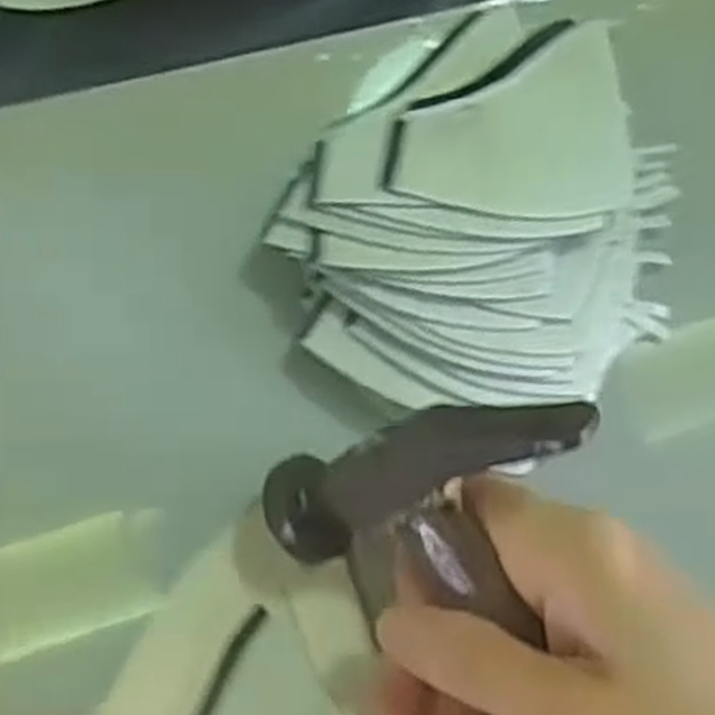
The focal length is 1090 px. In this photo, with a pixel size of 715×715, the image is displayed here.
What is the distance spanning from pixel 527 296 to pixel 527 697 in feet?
0.360

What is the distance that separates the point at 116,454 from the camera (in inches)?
12.98

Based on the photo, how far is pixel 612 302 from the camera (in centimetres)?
32.7

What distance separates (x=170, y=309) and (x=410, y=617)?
0.124 meters

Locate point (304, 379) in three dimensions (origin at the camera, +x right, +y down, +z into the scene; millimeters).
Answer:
(-16, 7, 322)

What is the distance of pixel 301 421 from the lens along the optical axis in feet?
1.101

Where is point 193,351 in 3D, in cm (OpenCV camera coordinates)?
(-5.1, -0.1, 33.7)

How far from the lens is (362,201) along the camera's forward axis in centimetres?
30.5

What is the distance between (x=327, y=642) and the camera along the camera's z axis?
0.307 m

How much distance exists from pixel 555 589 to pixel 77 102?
19.8 cm

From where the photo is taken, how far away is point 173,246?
0.337 metres

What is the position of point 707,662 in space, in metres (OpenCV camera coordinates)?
(0.083, 0.073, 0.255)

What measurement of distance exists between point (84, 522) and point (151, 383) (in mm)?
47

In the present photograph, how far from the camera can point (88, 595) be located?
0.317 metres

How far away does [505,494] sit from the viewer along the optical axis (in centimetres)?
28.0

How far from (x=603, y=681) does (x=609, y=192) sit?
0.140 metres

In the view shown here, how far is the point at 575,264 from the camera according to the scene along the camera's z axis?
31.6 centimetres
